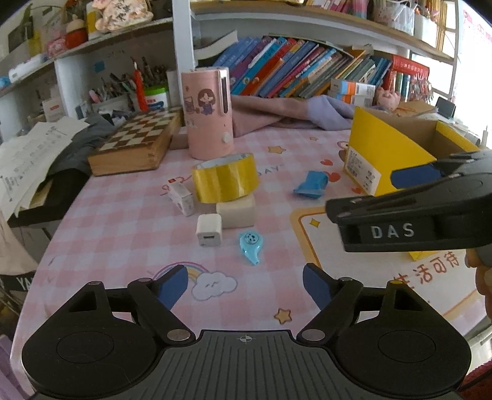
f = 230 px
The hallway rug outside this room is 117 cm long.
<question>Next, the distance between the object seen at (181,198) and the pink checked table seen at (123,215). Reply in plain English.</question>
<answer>That's roughly 9.9 cm.</answer>
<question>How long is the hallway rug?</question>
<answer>117 cm</answer>
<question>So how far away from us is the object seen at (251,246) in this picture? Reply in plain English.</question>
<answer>Somewhere near 23.7 cm.</answer>
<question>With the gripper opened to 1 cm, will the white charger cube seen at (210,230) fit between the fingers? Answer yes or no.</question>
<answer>No</answer>
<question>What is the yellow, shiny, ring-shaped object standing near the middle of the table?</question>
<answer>A roll of tape</answer>
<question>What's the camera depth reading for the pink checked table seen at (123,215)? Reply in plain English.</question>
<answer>Somewhere near 29.2 cm.</answer>
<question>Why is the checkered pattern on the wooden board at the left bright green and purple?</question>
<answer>The checkered pattern is not green and purple; it is in dark and light brownish tones.</answer>
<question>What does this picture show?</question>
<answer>A black robotic gripper reaches toward a cluttered table with small items on it, with shelves of books and supplies behind.</answer>
